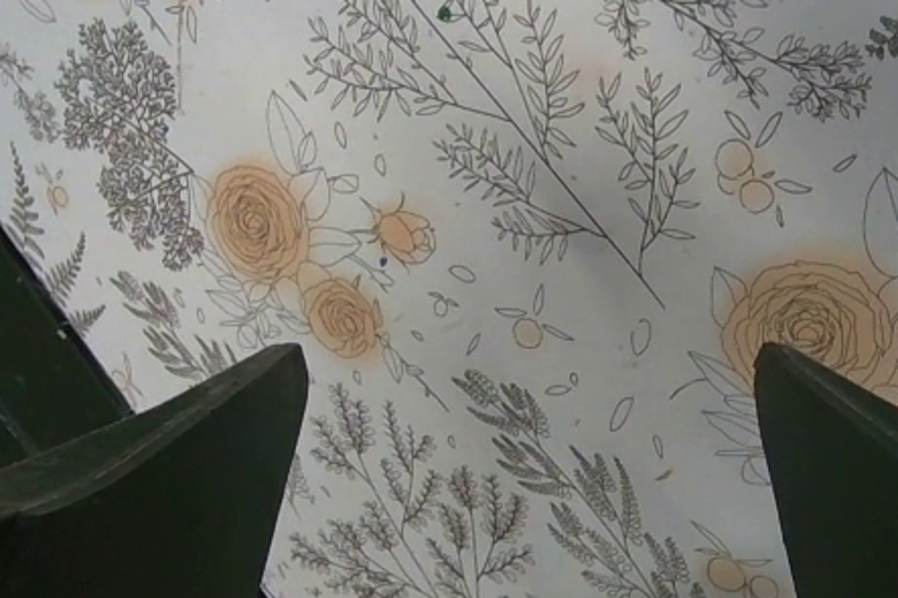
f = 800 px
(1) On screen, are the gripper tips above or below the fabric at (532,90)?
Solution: below
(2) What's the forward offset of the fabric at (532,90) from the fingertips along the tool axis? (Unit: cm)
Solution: 8.7
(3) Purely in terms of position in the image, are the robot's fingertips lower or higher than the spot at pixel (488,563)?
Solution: higher
